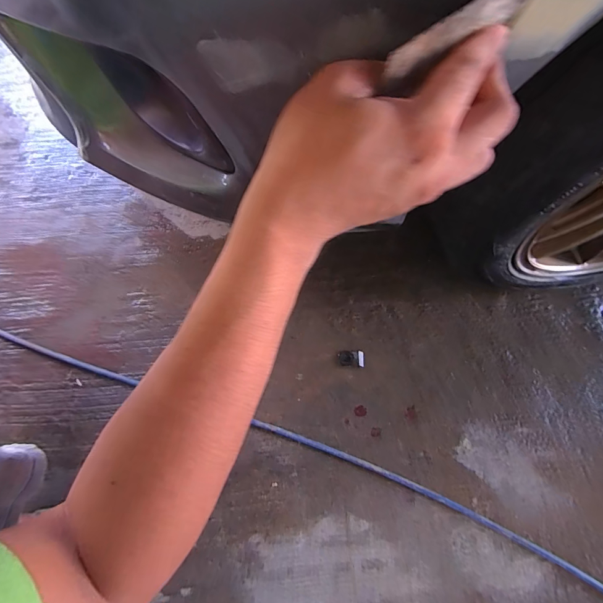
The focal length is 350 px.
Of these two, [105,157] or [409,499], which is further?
[409,499]

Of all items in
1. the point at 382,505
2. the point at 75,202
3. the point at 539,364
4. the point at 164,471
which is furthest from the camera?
the point at 75,202

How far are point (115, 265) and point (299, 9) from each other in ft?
1.872

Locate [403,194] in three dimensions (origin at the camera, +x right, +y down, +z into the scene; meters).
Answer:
(0.051, -0.053, 0.173)

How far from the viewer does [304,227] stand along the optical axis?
175 millimetres

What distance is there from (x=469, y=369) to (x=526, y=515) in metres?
0.220

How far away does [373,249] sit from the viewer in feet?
2.199

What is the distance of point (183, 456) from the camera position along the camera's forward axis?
0.590ft

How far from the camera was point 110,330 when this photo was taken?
0.605 m

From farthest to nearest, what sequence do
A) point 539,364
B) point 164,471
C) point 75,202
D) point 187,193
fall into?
point 75,202, point 539,364, point 187,193, point 164,471

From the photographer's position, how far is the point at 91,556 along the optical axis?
0.174 m

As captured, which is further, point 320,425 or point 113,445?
point 320,425

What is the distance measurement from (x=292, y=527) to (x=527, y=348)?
18.97 inches

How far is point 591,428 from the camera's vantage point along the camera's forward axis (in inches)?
22.06

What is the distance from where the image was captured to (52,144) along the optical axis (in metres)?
0.749

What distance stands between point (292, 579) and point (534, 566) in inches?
13.52

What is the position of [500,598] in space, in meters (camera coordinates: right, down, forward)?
(0.274, 0.409, 0.481)

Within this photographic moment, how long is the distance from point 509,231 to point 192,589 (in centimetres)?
61.0

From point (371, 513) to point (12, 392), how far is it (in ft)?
1.969

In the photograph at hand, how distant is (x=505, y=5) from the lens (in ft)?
0.570

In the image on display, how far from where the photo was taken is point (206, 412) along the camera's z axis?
0.597ft

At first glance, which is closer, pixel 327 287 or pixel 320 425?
pixel 320 425

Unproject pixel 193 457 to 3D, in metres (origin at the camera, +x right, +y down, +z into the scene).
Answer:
(-0.056, 0.081, 0.181)
